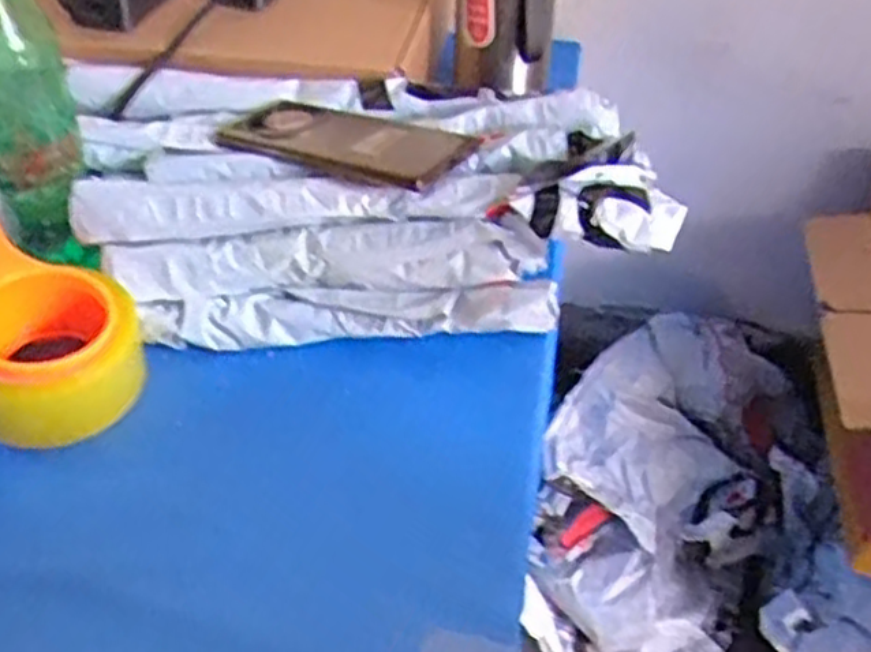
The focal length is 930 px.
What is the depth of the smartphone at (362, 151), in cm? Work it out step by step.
Edge pixels: (221, 127), (456, 166)
Real size across the view: about 15.7 cm
Size in the image = sqrt((456 - 221)^2 + (166 - 127)^2) = 238 px
Depth = focal length * real size / size in the image = 930 * 15.7 / 238 = 61.3 cm
